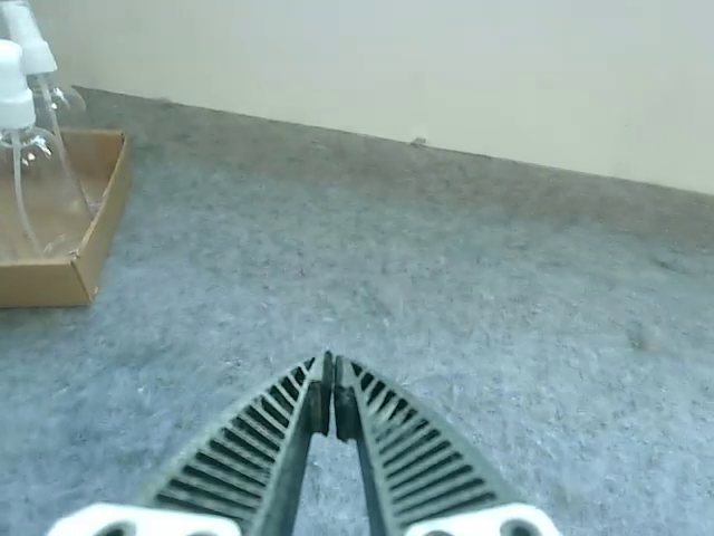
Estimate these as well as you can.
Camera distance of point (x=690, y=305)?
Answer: It's 0.397 metres away.
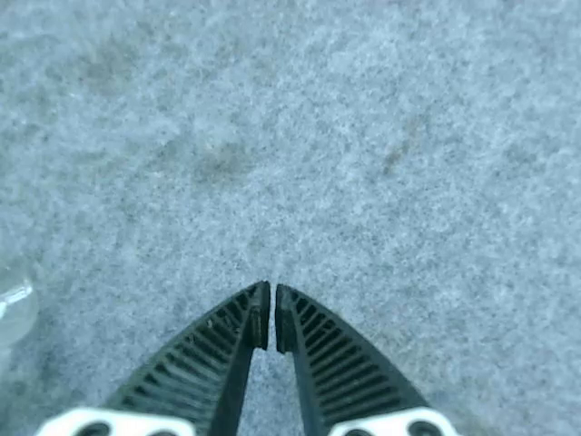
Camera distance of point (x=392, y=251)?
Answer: It's 0.137 metres away.
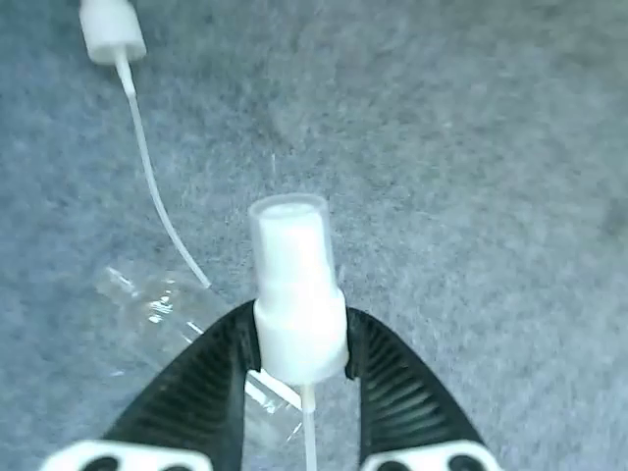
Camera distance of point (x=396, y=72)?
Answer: It's 0.205 metres away.
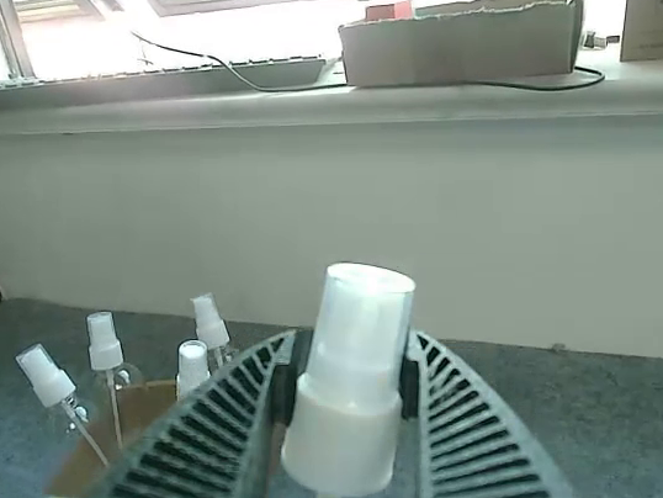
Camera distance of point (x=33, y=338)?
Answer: It's 0.684 metres away.
